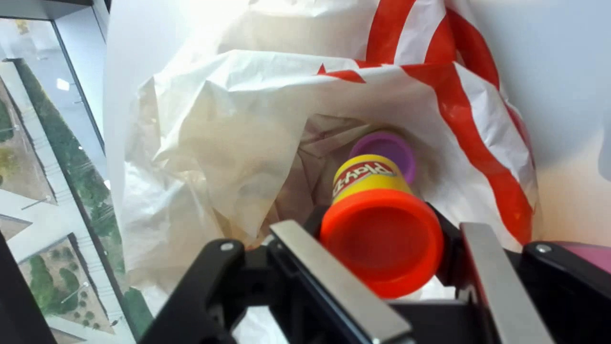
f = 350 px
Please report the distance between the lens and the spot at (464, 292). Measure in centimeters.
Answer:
I'd estimate 11.5 centimeters.
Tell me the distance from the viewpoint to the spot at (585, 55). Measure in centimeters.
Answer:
It's roughly 25.4 centimeters from the lens.
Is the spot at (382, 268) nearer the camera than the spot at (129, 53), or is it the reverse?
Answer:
Going with the spot at (382, 268).
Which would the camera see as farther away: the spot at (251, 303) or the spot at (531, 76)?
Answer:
The spot at (531, 76) is the more distant one.
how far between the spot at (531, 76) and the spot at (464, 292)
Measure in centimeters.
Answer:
About 22.3 centimeters apart.
